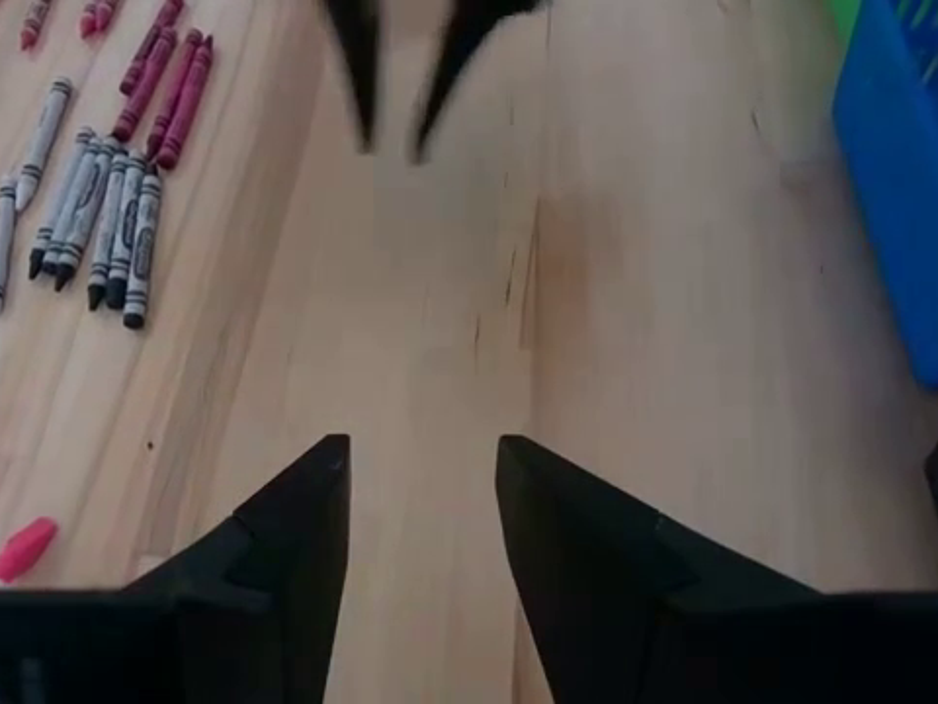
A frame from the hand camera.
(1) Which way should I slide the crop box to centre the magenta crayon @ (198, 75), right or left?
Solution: Left.
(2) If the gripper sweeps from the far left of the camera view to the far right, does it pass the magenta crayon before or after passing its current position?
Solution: Before.
